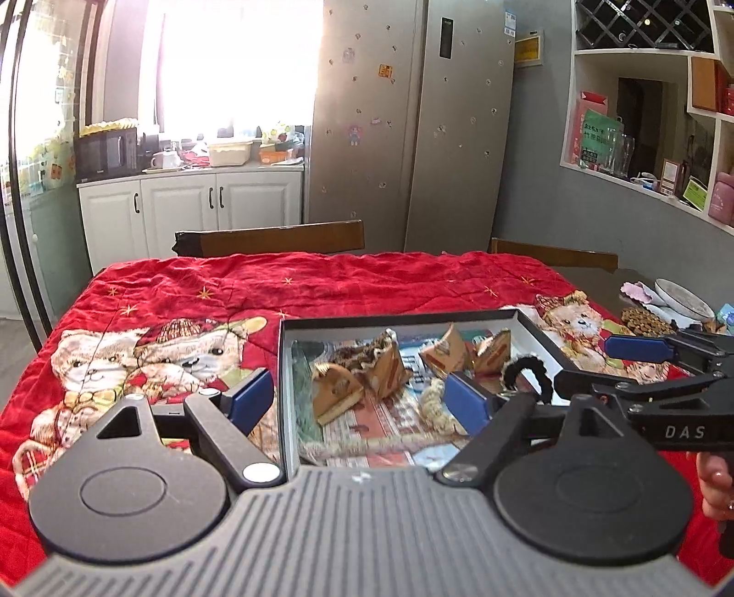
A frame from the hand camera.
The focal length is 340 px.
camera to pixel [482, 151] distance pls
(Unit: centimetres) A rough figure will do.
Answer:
It's 145 cm away.
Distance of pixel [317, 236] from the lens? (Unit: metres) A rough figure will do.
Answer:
It's 0.83 m away.
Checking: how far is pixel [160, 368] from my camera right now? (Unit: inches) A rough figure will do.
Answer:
The depth is 13 in.
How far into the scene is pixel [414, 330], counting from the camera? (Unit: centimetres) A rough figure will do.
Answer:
Maybe 42 cm.
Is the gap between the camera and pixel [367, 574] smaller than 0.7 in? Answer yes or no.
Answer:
No
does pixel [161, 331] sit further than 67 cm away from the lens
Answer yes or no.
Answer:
No
